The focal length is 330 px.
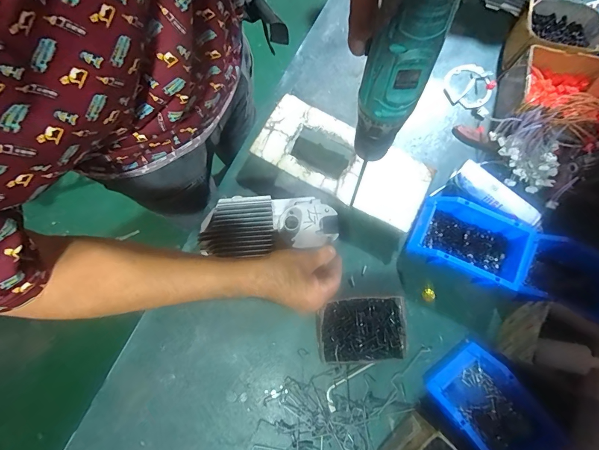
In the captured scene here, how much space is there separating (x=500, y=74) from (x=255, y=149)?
55.3 centimetres

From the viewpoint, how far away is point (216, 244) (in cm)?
53.9

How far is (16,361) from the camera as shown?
4.338ft

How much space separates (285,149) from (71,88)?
0.432 m

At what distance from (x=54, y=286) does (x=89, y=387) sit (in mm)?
1353

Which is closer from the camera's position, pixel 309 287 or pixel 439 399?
pixel 309 287

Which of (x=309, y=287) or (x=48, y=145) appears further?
(x=309, y=287)

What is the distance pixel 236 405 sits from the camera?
0.582 meters

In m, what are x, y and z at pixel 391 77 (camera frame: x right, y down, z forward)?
(0.069, -0.111, 0.250)

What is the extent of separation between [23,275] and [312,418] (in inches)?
19.00

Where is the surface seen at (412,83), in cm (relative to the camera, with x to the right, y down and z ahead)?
(8.7, -10.9, 25.5)

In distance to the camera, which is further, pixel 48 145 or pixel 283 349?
pixel 283 349

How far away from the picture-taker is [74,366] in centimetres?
135.8

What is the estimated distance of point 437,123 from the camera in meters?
0.699

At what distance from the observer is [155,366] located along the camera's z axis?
0.596 metres

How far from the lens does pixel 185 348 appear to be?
60.2 centimetres

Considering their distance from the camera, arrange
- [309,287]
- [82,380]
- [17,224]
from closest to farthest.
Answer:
1. [17,224]
2. [309,287]
3. [82,380]

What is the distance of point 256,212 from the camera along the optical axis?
0.536m

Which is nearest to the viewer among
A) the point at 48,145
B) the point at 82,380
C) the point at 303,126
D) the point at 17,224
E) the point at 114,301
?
the point at 48,145

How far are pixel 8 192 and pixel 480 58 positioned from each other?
0.863 metres

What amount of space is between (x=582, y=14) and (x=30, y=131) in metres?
0.952

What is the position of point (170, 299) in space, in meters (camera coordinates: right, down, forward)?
(-0.142, 0.082, 0.365)

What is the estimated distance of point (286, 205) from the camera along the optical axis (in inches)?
22.24
